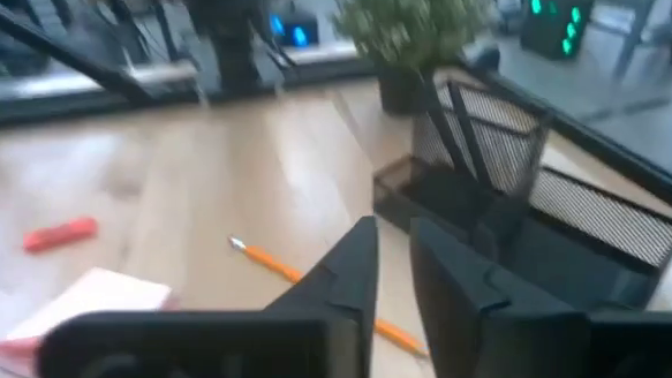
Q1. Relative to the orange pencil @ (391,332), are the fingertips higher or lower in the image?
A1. Higher

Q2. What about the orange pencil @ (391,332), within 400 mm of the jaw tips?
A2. Yes

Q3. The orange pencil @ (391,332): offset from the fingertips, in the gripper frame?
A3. Right 8 mm, down 130 mm, forward 99 mm

